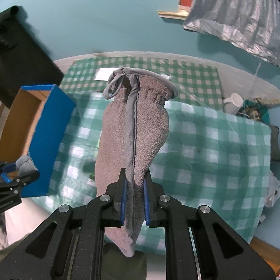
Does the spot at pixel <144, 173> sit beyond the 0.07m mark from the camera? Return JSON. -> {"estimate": true}
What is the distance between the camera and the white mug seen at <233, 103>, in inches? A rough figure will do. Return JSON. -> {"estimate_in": 30}
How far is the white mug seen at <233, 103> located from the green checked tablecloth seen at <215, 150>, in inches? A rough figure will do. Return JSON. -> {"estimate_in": 30}
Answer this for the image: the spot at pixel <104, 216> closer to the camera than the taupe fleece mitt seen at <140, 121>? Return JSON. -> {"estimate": true}
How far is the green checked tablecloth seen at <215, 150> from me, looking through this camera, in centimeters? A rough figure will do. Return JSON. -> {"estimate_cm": 29}
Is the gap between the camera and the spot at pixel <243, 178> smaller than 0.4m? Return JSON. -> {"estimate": true}
